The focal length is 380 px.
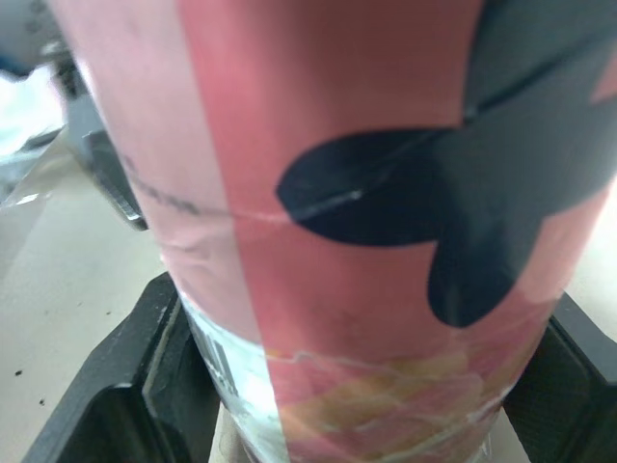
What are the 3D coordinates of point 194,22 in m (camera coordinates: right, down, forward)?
(-0.010, -0.018, 0.033)

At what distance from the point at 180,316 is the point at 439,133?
51mm

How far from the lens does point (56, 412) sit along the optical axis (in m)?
0.052

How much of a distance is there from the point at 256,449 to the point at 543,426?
0.050m

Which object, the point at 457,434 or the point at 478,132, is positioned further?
the point at 457,434

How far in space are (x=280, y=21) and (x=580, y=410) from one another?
0.068 m

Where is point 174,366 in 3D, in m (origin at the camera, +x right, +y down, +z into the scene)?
(-0.022, 0.022, 0.060)

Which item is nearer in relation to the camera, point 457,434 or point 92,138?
point 457,434

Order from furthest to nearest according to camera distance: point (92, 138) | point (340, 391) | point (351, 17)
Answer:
point (92, 138), point (340, 391), point (351, 17)

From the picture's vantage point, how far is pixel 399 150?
3.7cm

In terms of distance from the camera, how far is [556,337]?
6.1 centimetres

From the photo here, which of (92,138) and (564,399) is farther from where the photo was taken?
(92,138)

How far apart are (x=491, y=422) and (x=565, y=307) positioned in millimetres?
24

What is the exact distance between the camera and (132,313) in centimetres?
6.3

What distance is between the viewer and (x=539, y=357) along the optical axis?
64 mm

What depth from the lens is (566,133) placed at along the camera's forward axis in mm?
39

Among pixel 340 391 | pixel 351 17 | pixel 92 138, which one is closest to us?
pixel 351 17

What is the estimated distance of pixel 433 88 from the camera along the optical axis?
0.034 meters

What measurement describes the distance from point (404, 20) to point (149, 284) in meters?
0.060

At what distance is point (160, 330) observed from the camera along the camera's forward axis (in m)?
0.061

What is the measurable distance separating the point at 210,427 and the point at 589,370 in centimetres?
6.5

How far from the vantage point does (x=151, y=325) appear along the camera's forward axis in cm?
6.1

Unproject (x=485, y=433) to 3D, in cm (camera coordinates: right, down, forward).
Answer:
(3.1, 3.6, 6.6)
